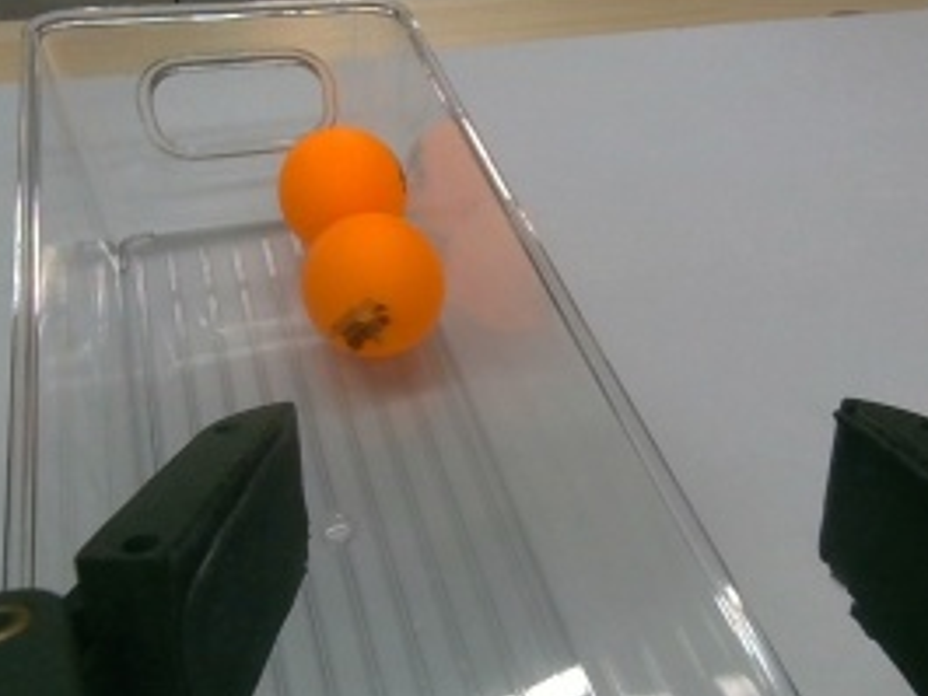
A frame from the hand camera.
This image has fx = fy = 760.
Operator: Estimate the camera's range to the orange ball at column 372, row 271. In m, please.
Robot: 0.200 m
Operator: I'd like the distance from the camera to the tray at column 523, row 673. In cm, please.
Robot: 17.9 cm
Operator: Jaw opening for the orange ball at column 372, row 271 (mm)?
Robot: 38 mm
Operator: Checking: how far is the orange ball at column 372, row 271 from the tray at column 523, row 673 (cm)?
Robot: 10.8 cm
